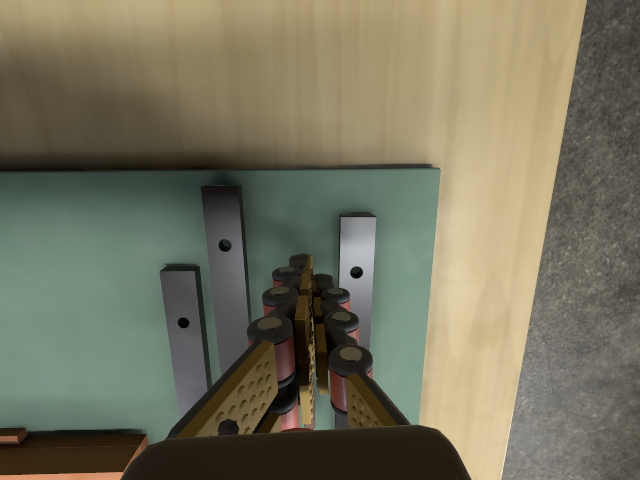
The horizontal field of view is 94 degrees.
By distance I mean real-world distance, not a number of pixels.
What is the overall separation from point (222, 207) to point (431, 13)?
0.18m

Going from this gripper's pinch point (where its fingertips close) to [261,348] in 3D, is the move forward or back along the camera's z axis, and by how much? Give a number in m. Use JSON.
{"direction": "back", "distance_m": 0.080}

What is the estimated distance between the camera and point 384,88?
19.9 centimetres

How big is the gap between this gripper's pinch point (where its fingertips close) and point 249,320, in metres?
0.07

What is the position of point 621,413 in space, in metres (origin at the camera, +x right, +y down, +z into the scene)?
(1.300, 0.748, 1.282)

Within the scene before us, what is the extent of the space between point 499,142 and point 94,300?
31.3 centimetres

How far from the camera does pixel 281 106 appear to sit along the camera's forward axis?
200 mm

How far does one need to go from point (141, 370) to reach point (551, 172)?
0.34 m

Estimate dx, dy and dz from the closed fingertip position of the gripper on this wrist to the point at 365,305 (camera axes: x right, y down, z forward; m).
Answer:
(0.037, 0.013, 0.047)

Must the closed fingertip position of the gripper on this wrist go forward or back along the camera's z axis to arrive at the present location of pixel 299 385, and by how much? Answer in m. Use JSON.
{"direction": "back", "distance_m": 0.058}

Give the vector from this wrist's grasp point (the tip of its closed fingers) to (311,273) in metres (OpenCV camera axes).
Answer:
(0.000, -0.016, -0.011)

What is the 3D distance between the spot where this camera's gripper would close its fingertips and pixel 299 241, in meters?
0.06

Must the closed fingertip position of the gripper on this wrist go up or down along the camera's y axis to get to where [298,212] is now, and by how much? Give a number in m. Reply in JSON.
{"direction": "up", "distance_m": 0.053}

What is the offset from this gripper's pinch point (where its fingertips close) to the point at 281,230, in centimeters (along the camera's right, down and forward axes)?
(-2.3, -4.0, 4.3)

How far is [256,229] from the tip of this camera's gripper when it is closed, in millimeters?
71

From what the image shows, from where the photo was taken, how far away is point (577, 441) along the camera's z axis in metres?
1.31

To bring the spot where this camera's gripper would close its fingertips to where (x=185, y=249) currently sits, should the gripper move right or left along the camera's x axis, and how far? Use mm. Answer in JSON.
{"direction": "left", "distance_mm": 91}

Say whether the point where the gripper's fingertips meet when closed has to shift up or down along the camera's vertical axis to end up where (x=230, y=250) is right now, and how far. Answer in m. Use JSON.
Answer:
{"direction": "up", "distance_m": 0.026}

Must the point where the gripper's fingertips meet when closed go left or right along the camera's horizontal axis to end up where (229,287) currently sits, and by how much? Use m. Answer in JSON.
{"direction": "left", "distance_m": 0.059}

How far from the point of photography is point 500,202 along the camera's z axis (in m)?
0.22
